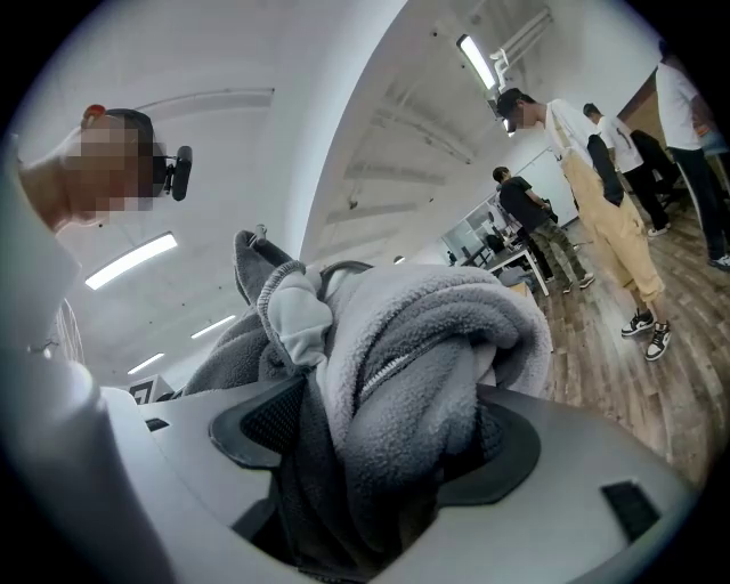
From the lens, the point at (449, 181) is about 514.6 centimeters away.
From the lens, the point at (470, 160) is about 431.6 centimeters away.
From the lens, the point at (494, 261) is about 234.8 centimeters away.
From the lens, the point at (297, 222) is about 164.3 centimeters away.
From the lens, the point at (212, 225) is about 205.1 centimeters away.
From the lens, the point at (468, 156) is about 401.9 centimeters away.
